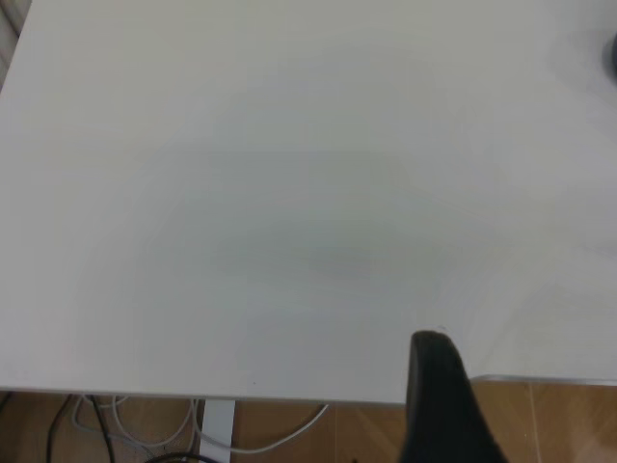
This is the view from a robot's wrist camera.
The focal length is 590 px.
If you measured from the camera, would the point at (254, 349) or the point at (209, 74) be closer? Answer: the point at (254, 349)
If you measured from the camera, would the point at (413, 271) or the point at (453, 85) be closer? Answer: the point at (413, 271)
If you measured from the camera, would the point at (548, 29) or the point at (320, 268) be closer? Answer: the point at (320, 268)
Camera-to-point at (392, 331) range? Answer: 47.8 cm
